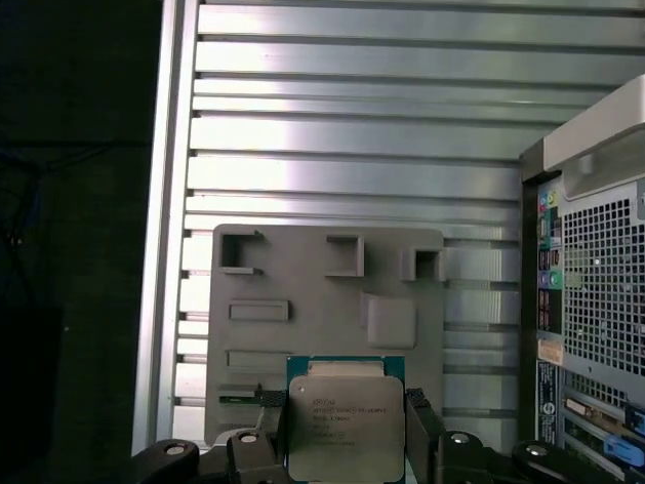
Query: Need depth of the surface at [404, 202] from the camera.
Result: 0.396 m
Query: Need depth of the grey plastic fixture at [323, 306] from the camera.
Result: 0.380 m
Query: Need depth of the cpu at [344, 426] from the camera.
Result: 0.148 m
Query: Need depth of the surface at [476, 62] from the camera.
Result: 0.406 m
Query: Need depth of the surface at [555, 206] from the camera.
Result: 0.347 m
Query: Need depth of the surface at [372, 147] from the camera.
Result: 0.401 m
